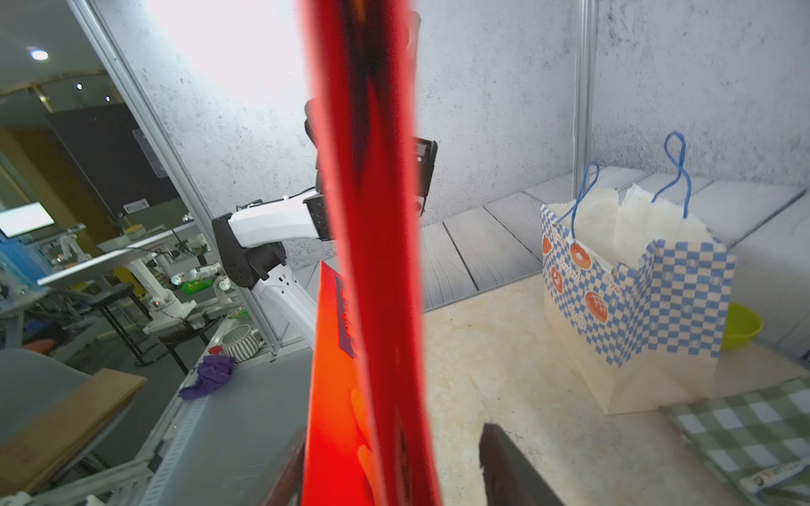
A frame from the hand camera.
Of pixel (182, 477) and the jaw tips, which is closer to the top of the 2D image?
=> The jaw tips
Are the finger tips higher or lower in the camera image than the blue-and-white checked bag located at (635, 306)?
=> Lower
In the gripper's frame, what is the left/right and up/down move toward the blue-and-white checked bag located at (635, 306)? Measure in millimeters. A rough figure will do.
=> Right by 328 mm, down by 133 mm
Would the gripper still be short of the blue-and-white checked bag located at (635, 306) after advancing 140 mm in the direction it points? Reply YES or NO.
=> YES
